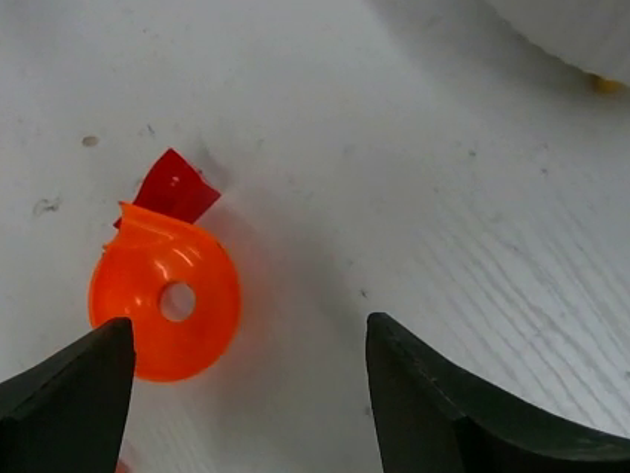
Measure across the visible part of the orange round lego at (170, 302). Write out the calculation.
Physical size ≈ 4.6 cm
Edge pixels: (96, 271), (235, 330)
Size in the image = √((235 − 96)² + (330 − 271)²) = 151 px
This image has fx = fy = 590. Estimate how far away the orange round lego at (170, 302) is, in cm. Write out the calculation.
Depth = focal length × physical size ÷ size in the image = 590 × 4.6 ÷ 151 = 18.0 cm
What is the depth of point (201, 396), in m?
0.185
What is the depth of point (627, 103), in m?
0.169
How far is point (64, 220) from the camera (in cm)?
20.3
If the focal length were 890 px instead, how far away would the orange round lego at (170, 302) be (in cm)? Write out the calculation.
Depth = focal length × physical size ÷ size in the image = 890 × 4.6 ÷ 151 = 27.1 cm
